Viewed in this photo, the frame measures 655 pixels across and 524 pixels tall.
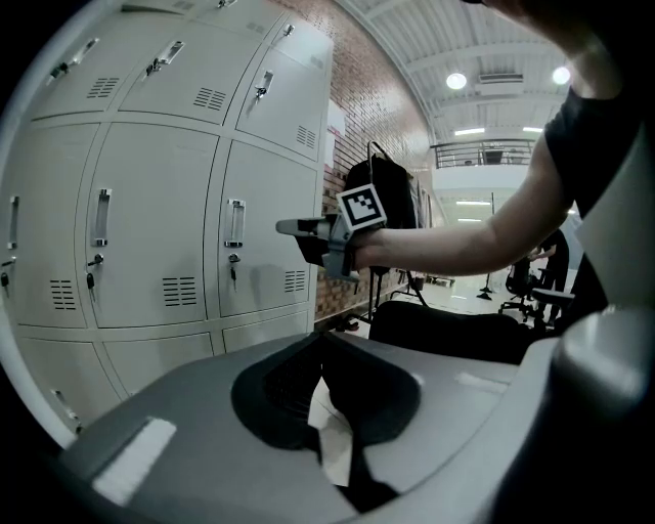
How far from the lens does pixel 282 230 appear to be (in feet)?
0.89

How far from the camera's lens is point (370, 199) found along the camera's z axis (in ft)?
0.69

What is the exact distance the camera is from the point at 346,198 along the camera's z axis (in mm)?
208

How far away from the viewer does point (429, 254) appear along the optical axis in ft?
0.71

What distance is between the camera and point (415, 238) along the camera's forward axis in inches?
8.77

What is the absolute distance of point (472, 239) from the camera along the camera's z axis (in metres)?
0.19

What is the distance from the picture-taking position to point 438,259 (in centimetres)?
21.4
